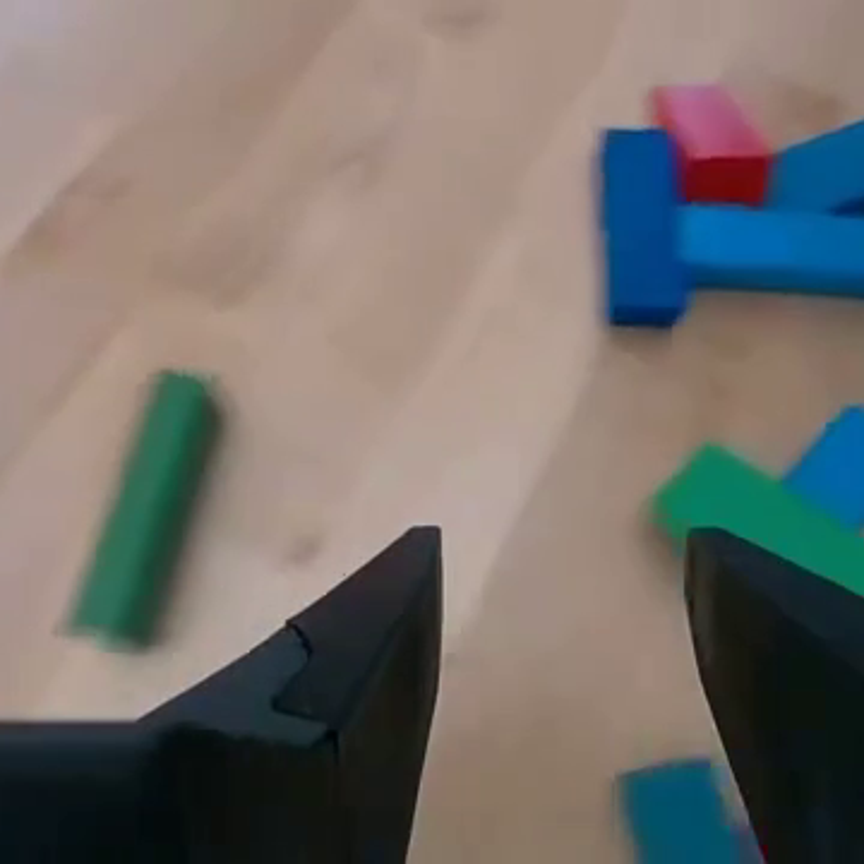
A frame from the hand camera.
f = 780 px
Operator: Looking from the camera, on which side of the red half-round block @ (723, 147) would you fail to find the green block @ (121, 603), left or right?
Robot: right
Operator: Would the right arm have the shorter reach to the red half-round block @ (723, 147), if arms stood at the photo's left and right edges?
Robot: yes
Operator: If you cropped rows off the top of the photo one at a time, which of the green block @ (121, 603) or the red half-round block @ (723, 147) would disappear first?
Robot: the red half-round block
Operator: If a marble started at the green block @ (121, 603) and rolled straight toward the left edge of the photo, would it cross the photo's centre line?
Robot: no
